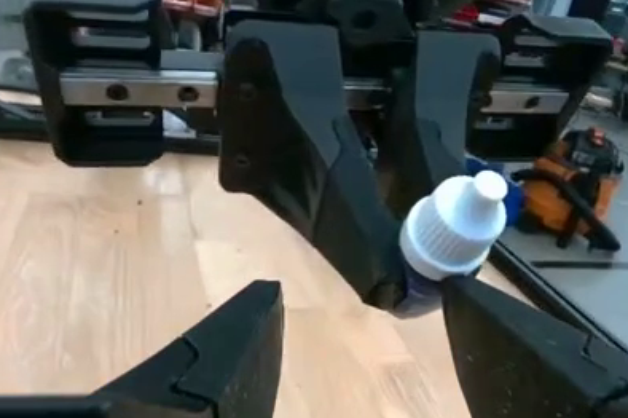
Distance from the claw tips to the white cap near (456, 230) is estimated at 2.6 centimetres.
